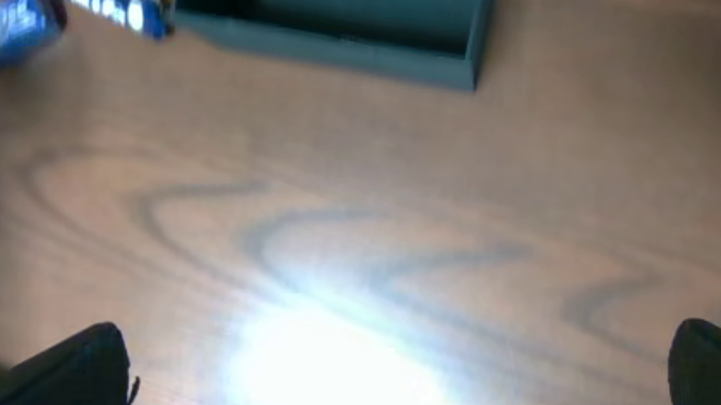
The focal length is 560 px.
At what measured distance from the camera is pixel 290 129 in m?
0.419

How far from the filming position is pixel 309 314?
41.3 centimetres

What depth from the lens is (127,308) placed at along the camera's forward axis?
445 mm

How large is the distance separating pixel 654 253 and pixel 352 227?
206 millimetres

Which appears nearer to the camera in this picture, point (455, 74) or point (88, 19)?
point (455, 74)

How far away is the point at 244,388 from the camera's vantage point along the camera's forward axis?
1.386 ft

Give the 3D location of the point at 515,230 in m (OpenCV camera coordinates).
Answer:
(0.108, 0.019, 0.382)

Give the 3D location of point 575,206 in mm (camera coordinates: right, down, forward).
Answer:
(147, 3, 373)

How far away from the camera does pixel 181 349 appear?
1.424 ft

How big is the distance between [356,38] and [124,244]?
24.0cm

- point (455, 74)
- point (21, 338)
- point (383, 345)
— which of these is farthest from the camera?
point (21, 338)

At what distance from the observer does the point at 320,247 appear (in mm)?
412

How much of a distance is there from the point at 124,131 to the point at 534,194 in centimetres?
32.0

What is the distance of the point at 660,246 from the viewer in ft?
1.185

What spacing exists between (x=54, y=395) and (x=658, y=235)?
370 millimetres

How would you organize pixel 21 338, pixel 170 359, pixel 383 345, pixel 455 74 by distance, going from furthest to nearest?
1. pixel 21 338
2. pixel 170 359
3. pixel 383 345
4. pixel 455 74

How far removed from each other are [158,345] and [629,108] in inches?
15.10

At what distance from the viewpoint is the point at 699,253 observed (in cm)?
35.6

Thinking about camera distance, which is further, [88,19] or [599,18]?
[88,19]

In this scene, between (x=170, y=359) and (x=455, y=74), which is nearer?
(x=455, y=74)

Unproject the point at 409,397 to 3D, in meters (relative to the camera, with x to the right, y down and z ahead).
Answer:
(0.035, 0.135, 0.396)

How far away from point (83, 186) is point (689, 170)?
0.451 meters

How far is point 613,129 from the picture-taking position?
36.9cm
